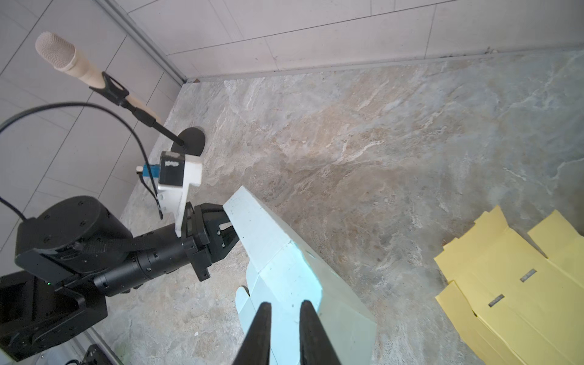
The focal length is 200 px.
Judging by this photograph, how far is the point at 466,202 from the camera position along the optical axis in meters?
0.289

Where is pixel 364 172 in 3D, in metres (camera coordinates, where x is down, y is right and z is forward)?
(-0.038, 0.147, 0.360)

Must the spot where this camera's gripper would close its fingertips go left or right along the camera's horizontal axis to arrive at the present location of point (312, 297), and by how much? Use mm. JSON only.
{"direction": "right", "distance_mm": 22}

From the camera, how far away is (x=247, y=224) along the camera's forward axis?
22.1 cm

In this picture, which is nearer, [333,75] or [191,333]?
[191,333]

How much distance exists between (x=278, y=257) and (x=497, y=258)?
0.929 ft

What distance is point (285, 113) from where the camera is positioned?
48.0 cm

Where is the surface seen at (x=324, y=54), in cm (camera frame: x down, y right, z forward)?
(-30.5, 9.9, 47.2)

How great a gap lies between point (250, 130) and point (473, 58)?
438 millimetres

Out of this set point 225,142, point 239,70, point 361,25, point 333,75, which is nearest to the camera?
point 361,25

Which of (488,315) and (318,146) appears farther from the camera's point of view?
(318,146)

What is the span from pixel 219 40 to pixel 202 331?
64.6 centimetres

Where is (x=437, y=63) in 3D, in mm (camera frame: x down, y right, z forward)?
(-225, 281, 369)

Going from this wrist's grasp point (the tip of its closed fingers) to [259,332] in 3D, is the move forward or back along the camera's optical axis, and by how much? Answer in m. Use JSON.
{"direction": "back", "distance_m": 0.021}

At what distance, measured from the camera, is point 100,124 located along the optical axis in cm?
59.3

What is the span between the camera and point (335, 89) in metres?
0.442

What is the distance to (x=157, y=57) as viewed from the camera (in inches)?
26.11

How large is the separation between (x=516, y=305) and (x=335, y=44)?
49.7 centimetres

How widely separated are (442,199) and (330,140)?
0.674ft

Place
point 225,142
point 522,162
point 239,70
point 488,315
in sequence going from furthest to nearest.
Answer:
point 239,70, point 225,142, point 522,162, point 488,315

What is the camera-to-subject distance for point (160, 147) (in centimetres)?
64.7

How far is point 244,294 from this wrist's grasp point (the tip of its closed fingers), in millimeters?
308

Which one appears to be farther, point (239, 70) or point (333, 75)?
point (239, 70)

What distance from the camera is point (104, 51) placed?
569 mm

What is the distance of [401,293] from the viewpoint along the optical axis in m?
0.286

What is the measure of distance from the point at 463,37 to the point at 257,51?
0.427m

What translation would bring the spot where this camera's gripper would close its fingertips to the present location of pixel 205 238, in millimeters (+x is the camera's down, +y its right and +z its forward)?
(-3, -91, 155)
